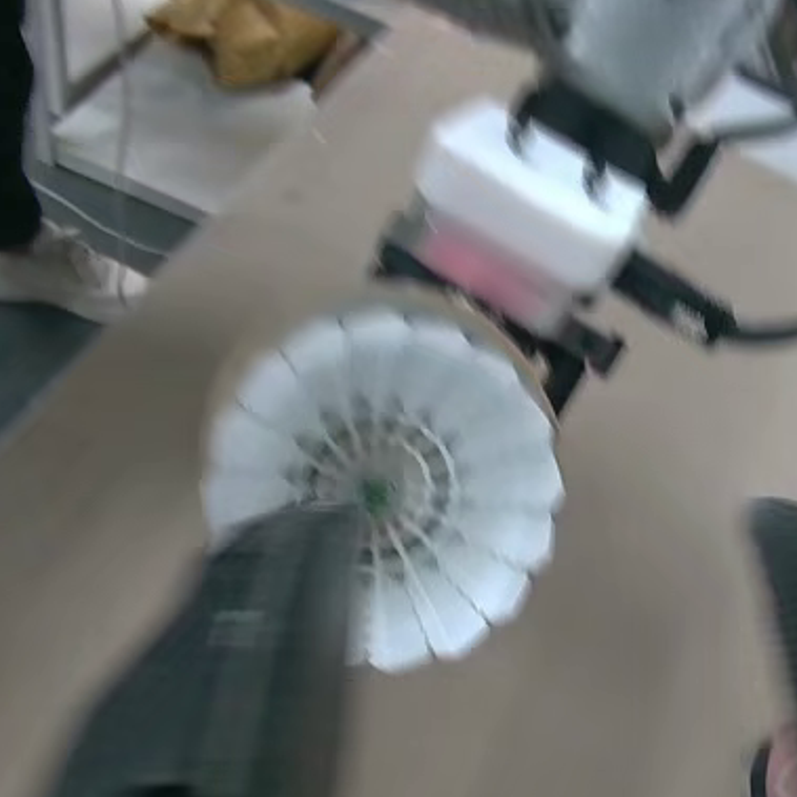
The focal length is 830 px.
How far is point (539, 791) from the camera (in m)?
0.249
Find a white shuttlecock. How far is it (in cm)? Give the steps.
Position in the image: (383, 409)
Endpoints: (265, 358), (527, 588)
Size in pixels = sqrt((527 - 265)**2 + (588 - 358)**2) = 349 px
Real size ~ 6.6 cm
Depth = focal length * real size / size in pixels = 830 * 6.6 / 349 = 15.7 cm
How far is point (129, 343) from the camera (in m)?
0.296
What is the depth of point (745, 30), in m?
0.215
